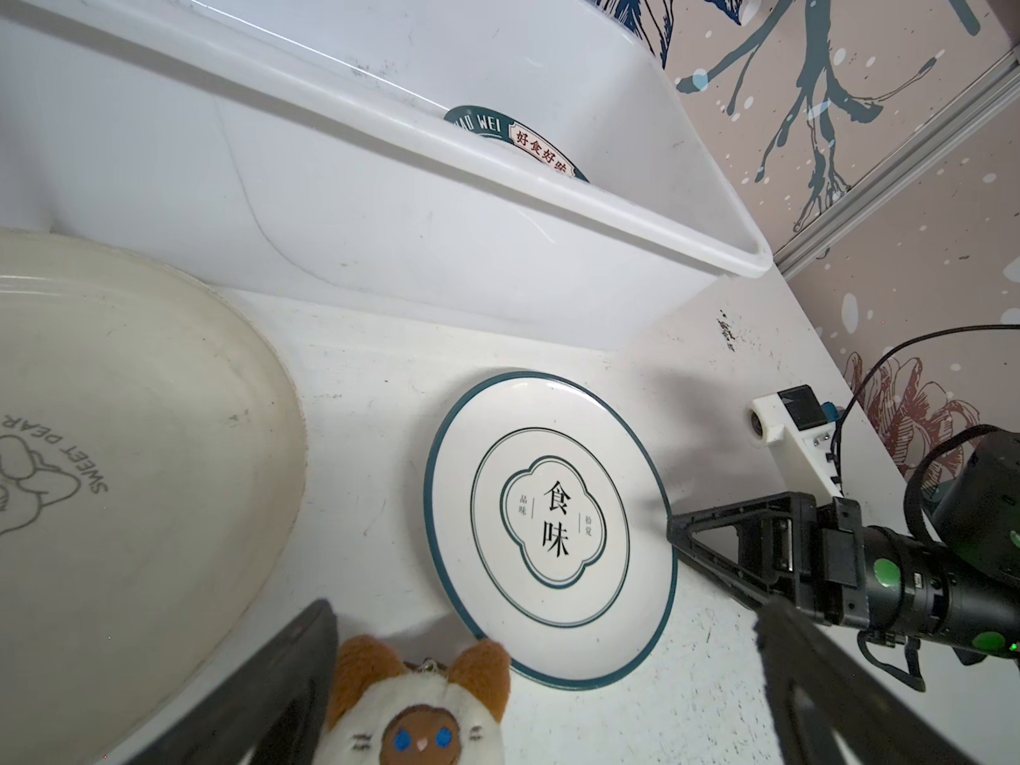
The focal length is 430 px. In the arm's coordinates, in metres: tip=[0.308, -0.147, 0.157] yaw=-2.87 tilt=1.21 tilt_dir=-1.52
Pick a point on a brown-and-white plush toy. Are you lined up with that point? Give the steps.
Brown-and-white plush toy: pixel (422, 715)
Spot straight below the gripper: (394, 679)
Error right in the image ≈ 0.013 m
Error up in the image ≈ -0.011 m
Image right, in the arm's axes = (cos(yaw), sin(yaw)) = (cos(-2.87), sin(-2.87)) = (-0.963, -0.268)
Image up, in the arm's axes = (-sin(yaw), cos(yaw)) = (0.268, -0.963)
Move = error right × image right + error up × image up = 0.013 × (-0.963, -0.268) + (-0.011) × (0.268, -0.963) = (-0.015, 0.007) m
New position = tip + move = (0.308, -0.147) + (-0.015, 0.007) = (0.293, -0.140) m
Distance to move = √((-0.015)² + 0.007²) = 0.017 m
Lined up (within 0.02 m)? 0.017 < 0.02, so yes
